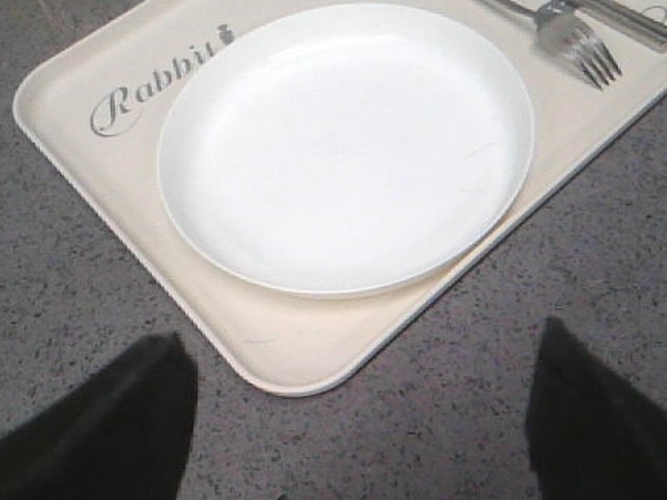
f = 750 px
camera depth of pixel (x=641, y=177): 35 centimetres
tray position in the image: (x=282, y=355)
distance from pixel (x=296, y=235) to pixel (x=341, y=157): 5 centimetres
